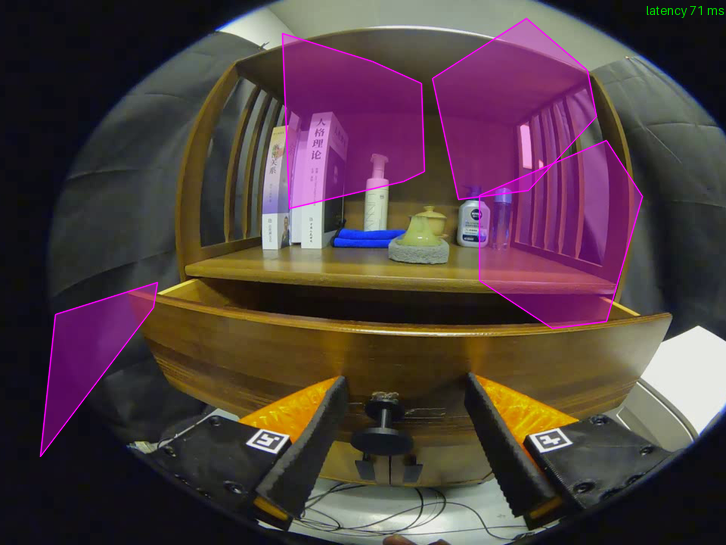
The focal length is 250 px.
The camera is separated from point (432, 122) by 0.47 metres.
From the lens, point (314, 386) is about 0.12 metres away.
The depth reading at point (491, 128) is 0.44 metres.
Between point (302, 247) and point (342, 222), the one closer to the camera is point (302, 247).
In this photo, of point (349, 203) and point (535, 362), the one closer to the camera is point (535, 362).
